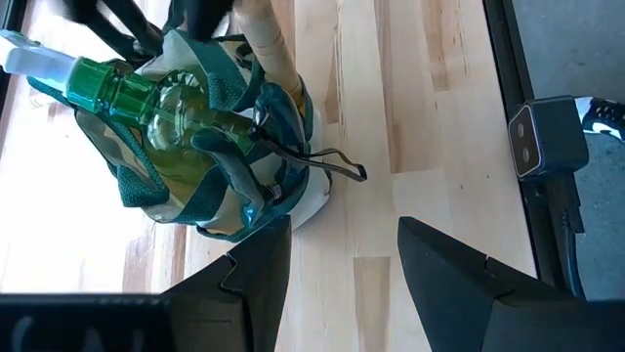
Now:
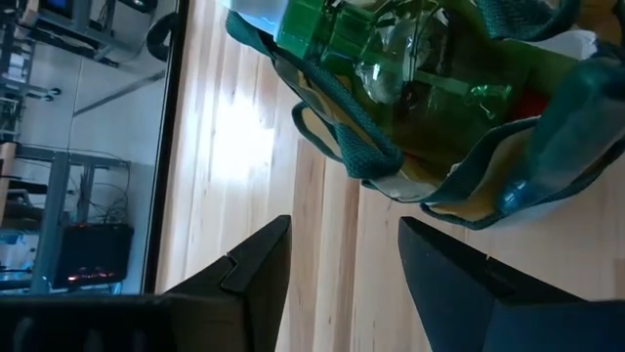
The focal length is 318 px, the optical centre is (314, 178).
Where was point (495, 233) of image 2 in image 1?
hidden
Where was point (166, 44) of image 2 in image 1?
out of view
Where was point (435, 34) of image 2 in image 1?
[197, 100]
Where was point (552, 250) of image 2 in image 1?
[321, 257]
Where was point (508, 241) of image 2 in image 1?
[294, 254]
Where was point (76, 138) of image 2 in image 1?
out of view
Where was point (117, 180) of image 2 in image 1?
out of view
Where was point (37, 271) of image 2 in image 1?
out of view
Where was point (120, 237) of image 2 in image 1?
out of view
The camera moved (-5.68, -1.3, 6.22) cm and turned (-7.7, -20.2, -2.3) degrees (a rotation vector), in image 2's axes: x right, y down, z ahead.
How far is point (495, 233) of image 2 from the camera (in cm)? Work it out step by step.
Match in image 1: hidden, so can't triangulate
Estimated depth ~ 23.5 cm
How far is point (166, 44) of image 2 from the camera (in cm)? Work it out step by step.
Match in image 1: out of view, so can't triangulate
Estimated depth ~ 61.6 cm
